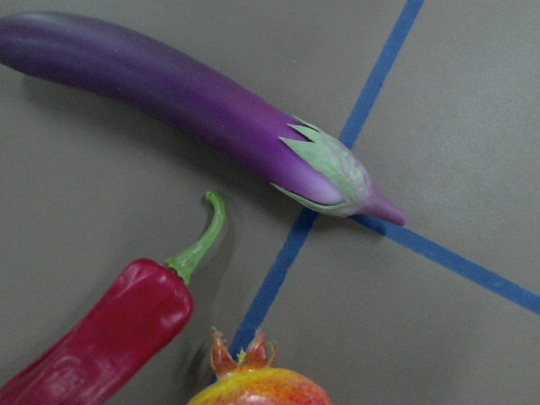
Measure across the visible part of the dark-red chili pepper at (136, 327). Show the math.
True size ≈ 3.7 cm
Edges: (104, 294), (158, 350)
Size in pixels = √((158 - 104)² + (350 - 294)²) = 78 px
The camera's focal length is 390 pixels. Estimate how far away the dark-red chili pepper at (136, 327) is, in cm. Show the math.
Distance from the camera = focal length × true size / size in pixels = 390 × 3.7 / 78 = 18.5 cm
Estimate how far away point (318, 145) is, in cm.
19.7
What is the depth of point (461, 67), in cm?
24.2
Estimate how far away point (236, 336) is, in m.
0.210
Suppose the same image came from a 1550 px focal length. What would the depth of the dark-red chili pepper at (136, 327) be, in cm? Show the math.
Distance from the camera = focal length × true size / size in pixels = 1550 × 3.7 / 78 = 73.5 cm
